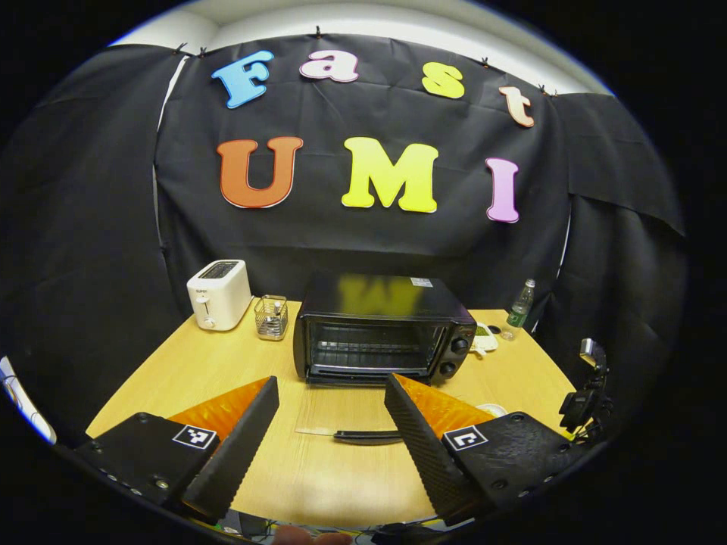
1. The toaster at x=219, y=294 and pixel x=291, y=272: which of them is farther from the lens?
pixel x=291, y=272
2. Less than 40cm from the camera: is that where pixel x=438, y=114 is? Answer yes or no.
no
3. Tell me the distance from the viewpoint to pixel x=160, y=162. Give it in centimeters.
54.9cm
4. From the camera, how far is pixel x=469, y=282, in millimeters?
875mm
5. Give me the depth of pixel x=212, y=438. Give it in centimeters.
5.5cm
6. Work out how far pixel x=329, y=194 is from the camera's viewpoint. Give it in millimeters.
750mm
